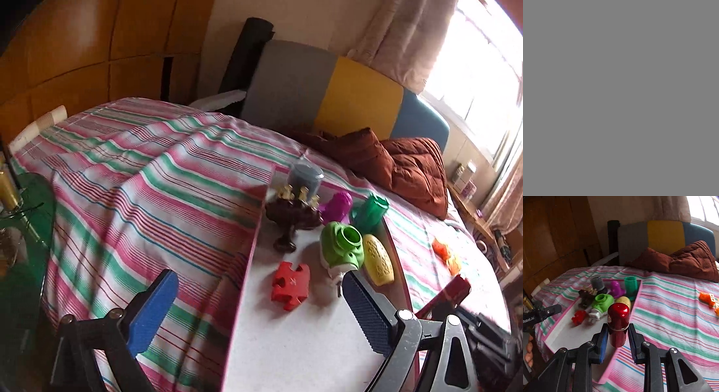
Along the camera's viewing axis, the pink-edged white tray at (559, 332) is 21 centimetres out.
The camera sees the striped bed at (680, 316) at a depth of 19 centimetres.
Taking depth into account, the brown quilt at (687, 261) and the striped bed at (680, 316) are 29 centimetres apart.
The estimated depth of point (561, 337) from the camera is 19 centimetres.
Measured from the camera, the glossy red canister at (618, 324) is 10 centimetres away.
